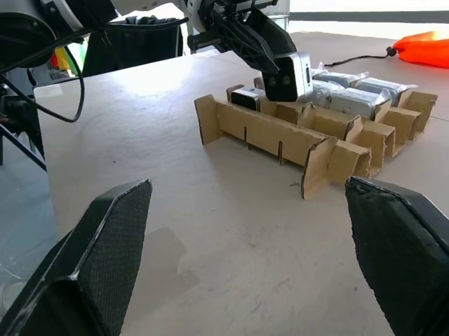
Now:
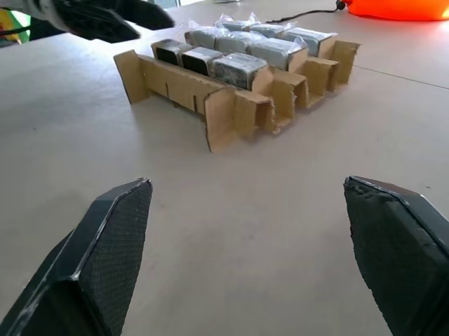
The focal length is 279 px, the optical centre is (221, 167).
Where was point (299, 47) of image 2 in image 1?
[384, 98]
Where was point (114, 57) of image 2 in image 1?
[195, 100]
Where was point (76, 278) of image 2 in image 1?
on the gripper
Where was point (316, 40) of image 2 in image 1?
[395, 92]
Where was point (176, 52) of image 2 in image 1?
[255, 98]
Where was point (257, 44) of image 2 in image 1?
[339, 94]
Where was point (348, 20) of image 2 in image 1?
[402, 68]
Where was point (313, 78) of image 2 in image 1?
[396, 128]
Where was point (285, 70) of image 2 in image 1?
[372, 120]
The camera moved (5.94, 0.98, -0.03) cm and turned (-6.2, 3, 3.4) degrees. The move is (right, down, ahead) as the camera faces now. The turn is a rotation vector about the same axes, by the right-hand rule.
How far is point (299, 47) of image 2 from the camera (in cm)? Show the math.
In image 1: (384, 98)
Lens distortion: small
Corrected for the turn = (384, 98) rotated by (6.2, -3, -3.4) degrees = (365, 58)
Disparity in x = 365 - 299 = 66 px
Pixels from centre = 365 - 221 = 144 px
Depth = (focal length × move right - pixels from centre × move ahead) / disparity = (279 × 5.94 - 144 × (-0.03)) / 66 = (1657.26 - (-4.32)) / 66 = 1661.58 / 66 = 25.2 cm
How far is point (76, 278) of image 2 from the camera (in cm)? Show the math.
In image 1: it moves with the camera, so can't triangulate
Depth ≈ 5.5 cm
